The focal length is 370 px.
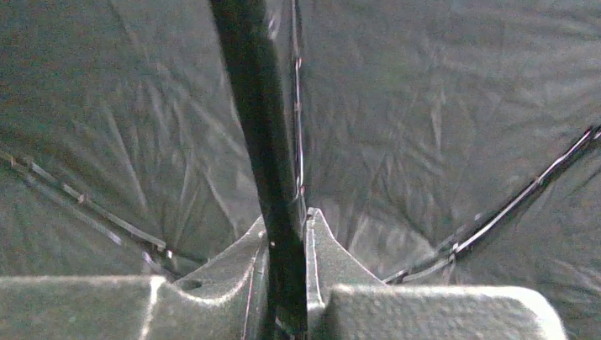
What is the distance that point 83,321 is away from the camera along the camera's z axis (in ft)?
0.10

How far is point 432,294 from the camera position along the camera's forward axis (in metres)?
0.03

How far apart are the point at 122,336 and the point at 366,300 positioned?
2.1cm

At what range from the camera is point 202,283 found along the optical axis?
7.6cm

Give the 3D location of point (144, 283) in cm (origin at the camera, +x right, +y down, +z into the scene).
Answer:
(-1.4, 1.0, 3.3)

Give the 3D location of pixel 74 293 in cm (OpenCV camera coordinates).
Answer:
(-2.1, 1.1, 3.4)

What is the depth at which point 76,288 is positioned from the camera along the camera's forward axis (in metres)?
0.03

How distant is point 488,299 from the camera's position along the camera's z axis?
0.107ft

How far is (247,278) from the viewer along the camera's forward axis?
0.262 feet

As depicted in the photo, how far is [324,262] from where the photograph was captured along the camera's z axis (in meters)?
0.09

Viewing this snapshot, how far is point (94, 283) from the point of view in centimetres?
3.3

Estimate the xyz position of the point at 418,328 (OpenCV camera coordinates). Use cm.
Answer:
(1.0, 1.3, 3.1)

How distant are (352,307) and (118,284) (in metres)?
0.02

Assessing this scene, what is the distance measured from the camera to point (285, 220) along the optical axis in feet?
0.34
